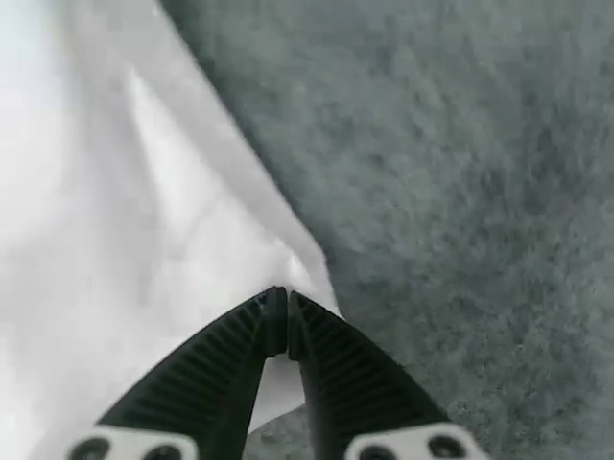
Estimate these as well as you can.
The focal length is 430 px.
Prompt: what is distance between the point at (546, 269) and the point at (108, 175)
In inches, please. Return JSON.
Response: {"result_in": 5.8}

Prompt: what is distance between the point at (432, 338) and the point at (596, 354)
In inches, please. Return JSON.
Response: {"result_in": 2.6}

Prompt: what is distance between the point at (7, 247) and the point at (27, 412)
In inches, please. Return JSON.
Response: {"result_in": 2.1}

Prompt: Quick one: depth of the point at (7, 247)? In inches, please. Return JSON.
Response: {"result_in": 5.0}

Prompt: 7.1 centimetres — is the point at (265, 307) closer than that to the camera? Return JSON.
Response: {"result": false}

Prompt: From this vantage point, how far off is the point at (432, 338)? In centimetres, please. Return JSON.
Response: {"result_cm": 15.2}

